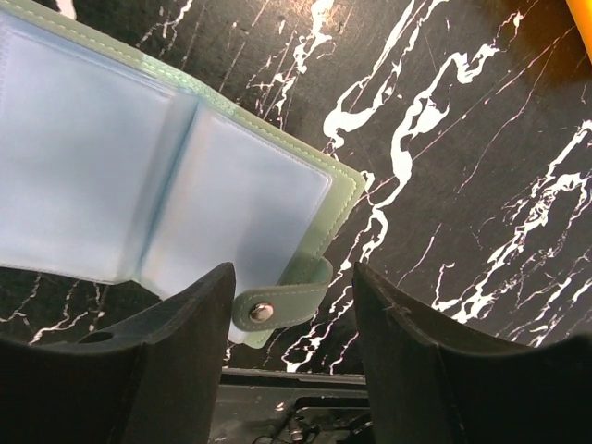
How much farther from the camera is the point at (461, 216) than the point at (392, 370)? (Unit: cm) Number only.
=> 14.4
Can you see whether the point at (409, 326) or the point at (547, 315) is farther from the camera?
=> point at (547, 315)
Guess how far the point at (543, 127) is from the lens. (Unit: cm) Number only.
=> 21.6
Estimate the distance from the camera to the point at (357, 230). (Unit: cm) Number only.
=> 21.6
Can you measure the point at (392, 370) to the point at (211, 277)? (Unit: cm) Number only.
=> 6.7
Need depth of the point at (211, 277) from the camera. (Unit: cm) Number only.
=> 12.6
